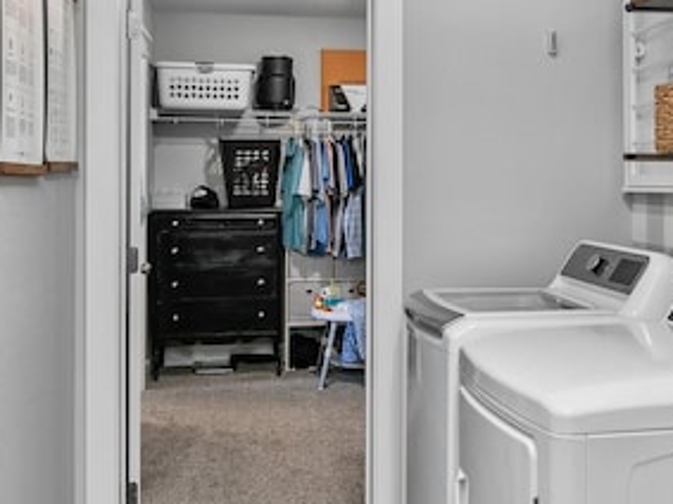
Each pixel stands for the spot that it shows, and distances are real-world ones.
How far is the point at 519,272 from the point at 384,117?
66 centimetres

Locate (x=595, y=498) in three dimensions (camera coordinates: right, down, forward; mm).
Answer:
(454, 428, 1556)

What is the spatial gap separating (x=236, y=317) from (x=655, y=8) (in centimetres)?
391

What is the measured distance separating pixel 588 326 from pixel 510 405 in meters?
0.50

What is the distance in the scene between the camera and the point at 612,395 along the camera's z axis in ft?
5.15

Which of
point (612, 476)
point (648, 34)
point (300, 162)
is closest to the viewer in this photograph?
point (612, 476)

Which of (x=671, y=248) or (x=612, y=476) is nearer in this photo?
(x=612, y=476)

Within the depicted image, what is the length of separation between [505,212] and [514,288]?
24cm

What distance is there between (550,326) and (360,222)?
142 inches

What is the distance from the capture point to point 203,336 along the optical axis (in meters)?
5.80

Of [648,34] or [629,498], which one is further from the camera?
[648,34]

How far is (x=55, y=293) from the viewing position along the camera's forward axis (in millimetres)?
2451

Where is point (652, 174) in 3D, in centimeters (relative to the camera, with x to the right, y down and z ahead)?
(95, -23, 261)

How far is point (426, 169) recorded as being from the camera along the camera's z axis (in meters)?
2.79

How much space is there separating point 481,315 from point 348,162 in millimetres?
3528

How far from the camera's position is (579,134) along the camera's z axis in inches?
112

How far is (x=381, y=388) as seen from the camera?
2.82 metres

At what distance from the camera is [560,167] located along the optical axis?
9.32 feet

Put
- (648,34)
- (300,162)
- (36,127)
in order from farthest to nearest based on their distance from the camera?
(300,162) > (648,34) > (36,127)

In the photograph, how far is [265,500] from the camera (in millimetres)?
3552

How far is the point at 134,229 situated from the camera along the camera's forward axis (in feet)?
9.26

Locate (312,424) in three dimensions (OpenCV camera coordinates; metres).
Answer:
(-0.11, 0.87, 4.67)

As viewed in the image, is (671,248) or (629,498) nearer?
(629,498)
